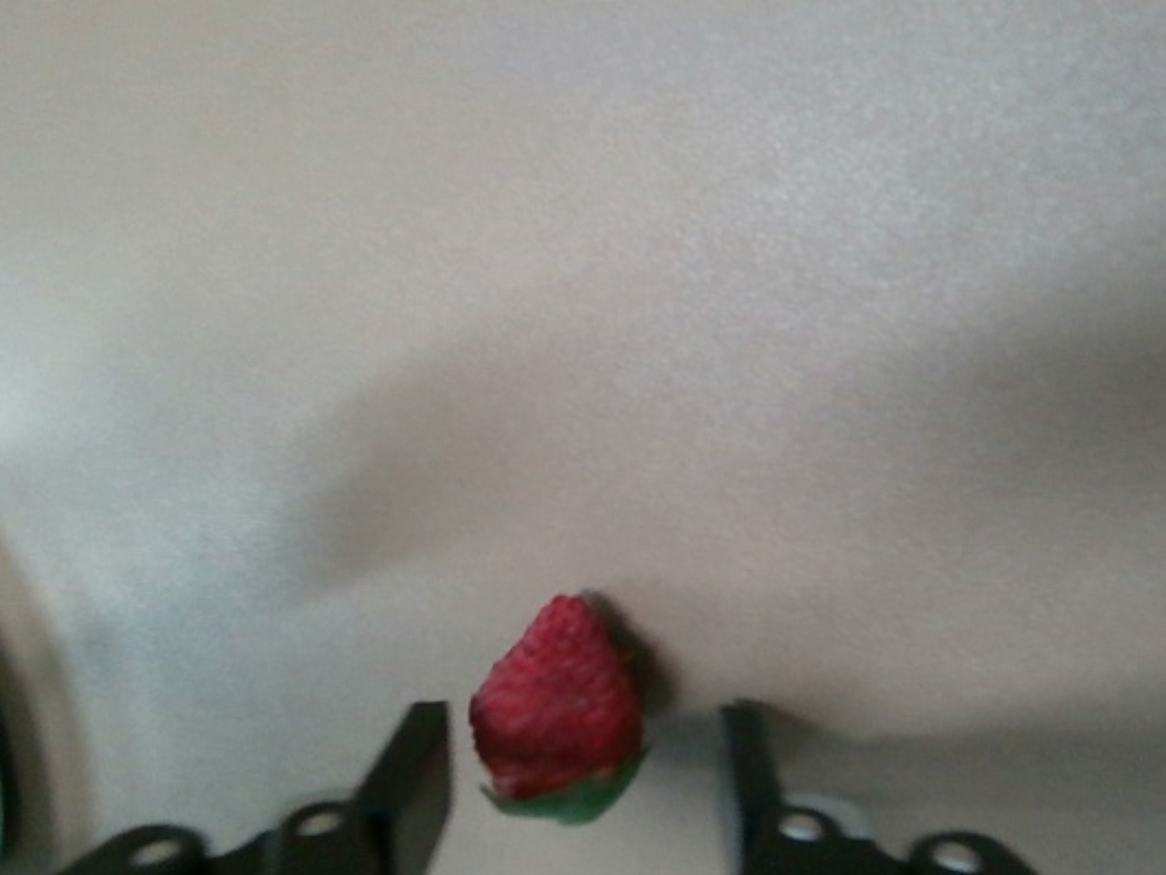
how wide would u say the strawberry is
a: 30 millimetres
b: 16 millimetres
a

